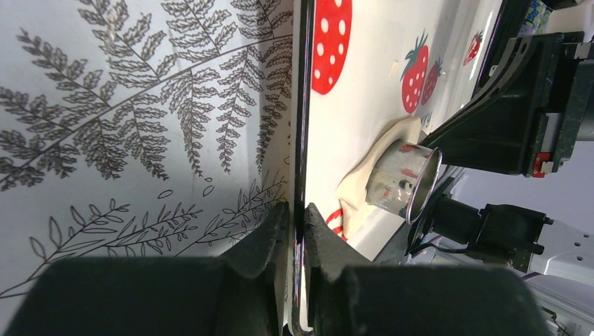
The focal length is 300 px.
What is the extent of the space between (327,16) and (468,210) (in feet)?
1.44

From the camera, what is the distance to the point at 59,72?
0.07 metres

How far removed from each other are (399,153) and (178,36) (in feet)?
0.56

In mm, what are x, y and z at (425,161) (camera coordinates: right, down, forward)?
(85, -7, 201)

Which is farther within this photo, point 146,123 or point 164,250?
point 164,250

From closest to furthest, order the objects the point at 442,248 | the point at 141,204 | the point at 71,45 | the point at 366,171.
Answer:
the point at 71,45, the point at 141,204, the point at 366,171, the point at 442,248

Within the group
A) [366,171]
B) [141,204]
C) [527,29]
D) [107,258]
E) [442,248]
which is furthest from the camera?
[442,248]

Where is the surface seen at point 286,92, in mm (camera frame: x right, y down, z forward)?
(-5, -32, 124)

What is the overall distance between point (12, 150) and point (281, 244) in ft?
0.24

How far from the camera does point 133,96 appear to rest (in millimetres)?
78

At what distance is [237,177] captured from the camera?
0.391 feet

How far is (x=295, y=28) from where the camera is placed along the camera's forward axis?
106mm

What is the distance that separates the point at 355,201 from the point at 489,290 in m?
0.18

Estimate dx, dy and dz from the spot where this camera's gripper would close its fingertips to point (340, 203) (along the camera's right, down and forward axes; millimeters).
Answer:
(29, 2, 47)

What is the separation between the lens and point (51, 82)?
6.4cm

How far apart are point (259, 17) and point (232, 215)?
0.07 metres

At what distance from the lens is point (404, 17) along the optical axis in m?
0.18

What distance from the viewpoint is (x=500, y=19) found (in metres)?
0.36

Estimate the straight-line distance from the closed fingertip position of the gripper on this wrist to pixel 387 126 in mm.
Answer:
107

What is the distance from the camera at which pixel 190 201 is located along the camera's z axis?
4.14 inches

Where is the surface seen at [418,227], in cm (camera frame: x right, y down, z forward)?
(17.5, 8.2, 43.7)

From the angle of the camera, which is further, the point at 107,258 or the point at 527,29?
the point at 527,29

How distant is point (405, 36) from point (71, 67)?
0.18 meters

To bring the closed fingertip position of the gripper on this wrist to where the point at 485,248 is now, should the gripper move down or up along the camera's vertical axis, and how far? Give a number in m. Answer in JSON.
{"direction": "down", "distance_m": 0.093}

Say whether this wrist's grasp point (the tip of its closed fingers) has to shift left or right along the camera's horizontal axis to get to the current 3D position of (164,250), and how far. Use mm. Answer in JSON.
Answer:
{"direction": "left", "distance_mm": 44}

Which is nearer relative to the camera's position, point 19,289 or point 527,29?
point 19,289

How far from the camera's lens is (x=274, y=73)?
11.5cm
